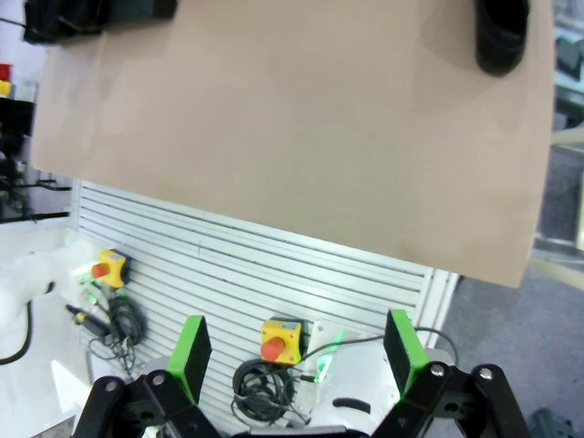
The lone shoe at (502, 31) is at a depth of 0.279 m.
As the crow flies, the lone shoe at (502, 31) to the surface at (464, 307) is 1.198 m.
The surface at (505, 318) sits 1.166 m from the camera.
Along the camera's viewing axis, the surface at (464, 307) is 1.227 m out.
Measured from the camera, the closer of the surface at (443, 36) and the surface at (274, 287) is the surface at (443, 36).
